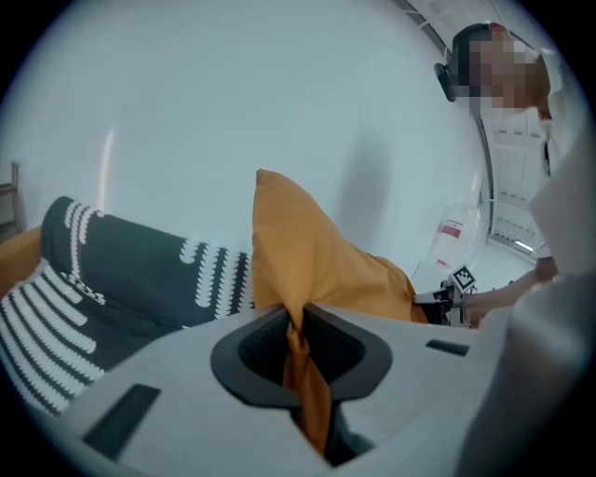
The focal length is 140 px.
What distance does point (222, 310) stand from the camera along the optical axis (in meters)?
0.397

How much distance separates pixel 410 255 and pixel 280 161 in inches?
40.57

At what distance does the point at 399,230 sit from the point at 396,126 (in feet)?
1.891

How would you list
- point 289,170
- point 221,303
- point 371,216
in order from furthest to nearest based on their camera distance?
point 371,216 > point 289,170 > point 221,303

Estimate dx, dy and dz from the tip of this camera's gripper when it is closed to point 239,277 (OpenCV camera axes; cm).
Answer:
(-20.4, 9.1, 34.4)

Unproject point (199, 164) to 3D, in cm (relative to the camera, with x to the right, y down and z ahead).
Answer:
(-33.3, -24.3, 39.5)

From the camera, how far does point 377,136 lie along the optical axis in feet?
1.692

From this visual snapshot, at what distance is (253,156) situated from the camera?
43.8cm

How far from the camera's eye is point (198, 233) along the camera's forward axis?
0.467 m

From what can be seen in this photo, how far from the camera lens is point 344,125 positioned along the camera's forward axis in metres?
0.468

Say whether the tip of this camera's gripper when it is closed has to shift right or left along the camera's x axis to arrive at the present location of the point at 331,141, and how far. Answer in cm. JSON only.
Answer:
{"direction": "right", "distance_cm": 12.5}

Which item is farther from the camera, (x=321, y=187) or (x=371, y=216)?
(x=371, y=216)

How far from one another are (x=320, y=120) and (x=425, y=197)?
821mm

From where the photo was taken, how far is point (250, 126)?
1.302 ft

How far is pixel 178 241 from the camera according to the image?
398mm

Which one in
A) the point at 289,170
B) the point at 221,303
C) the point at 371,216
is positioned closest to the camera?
the point at 221,303

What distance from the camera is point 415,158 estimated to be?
0.607 meters

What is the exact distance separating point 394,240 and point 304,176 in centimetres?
65.4

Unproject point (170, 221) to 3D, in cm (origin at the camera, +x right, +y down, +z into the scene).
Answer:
(-47.3, -5.3, 42.3)

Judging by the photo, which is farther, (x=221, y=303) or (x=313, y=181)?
(x=313, y=181)

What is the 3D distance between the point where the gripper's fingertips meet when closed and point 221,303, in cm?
42.6

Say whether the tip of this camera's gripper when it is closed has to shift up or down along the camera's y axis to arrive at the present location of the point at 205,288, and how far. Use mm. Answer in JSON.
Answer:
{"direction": "down", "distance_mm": 119}

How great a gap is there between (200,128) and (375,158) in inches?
28.26

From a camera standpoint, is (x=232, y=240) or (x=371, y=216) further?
(x=371, y=216)

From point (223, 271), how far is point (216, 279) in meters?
0.037

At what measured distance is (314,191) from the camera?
533 mm

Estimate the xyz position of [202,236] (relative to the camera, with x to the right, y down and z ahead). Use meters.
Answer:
(-0.356, 0.003, 0.473)
